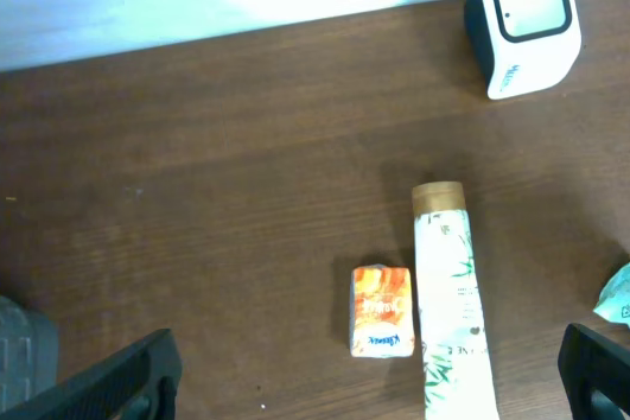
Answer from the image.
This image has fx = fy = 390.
How broad is the small orange packet (centimetres)? Tell me briefly. Close to 5.3 cm.
What would a ruler say the small orange packet is, lengthwise (centimetres)? Tell me briefly. 7.8 cm or so.
